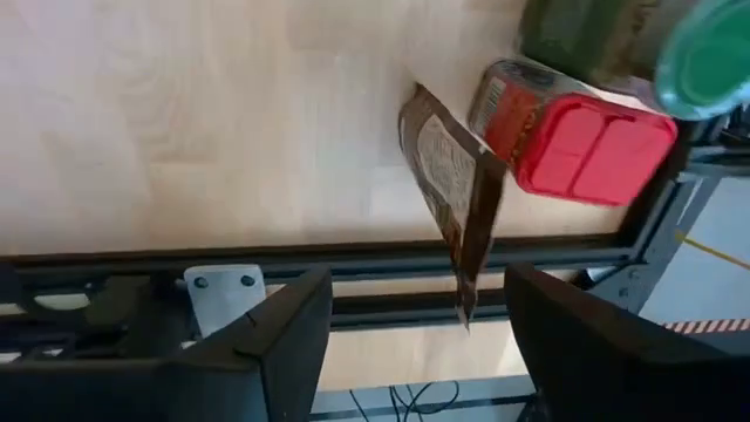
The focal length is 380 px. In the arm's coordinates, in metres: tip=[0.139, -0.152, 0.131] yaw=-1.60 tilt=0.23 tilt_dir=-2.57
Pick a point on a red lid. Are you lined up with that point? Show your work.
Red lid: pixel (598, 147)
Going straight down, the gripper lands at: (362, 119)
Error right in the picture ≈ 0.093 m
Error up in the picture ≈ 0.012 m, ignoring height (the point only appears below the landing spot because of the viewpoint)
Picture right, in the arm's axes = (cos(yaw), sin(yaw)) = (cos(-1.60), sin(-1.60)) = (-0.029, -1.000)
Picture up, in the arm's axes = (-sin(yaw), cos(yaw)) = (1.000, -0.029)
Move = error right × picture right + error up × picture up = 0.093 × (-0.029, -1.000) + 0.012 × (1.000, -0.029) = (0.009, -0.093) m
New position = tip + move = (0.139, -0.152) + (0.009, -0.093) = (0.148, -0.245) m
Length of the move = √(0.009² + (-0.093)²) = 0.093 m
Lined up (within 0.02 m)? 0.093 ≥ 0.02, so no
